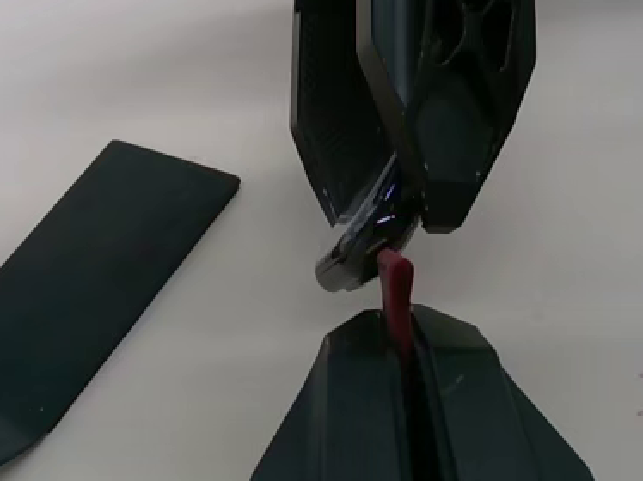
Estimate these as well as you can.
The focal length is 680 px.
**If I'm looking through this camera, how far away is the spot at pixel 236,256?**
Depth: 19.8 centimeters.

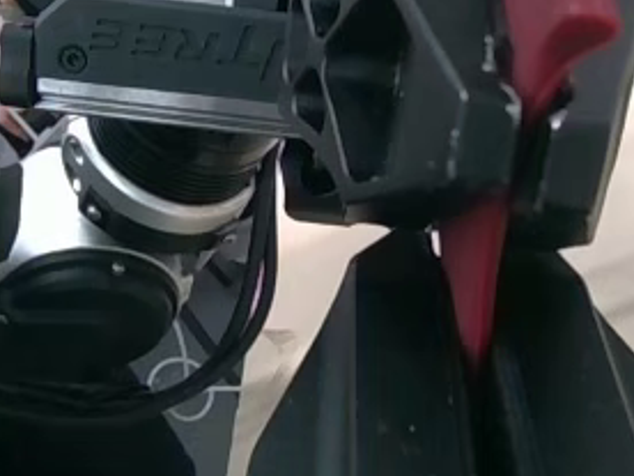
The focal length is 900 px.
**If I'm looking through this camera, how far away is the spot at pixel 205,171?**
Depth: 27.8 centimeters.

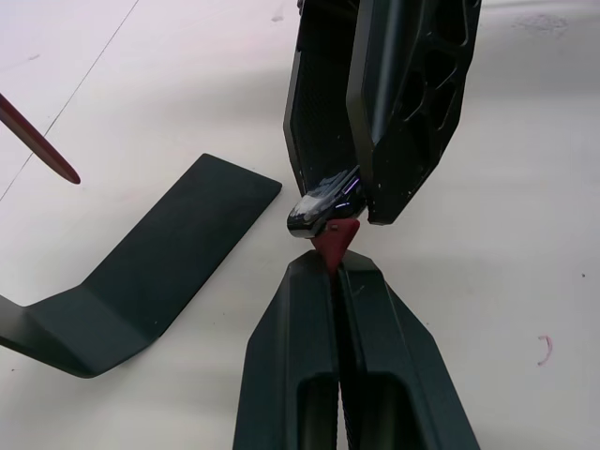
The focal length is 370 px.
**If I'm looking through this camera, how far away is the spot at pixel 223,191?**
Depth: 19.4 centimeters.

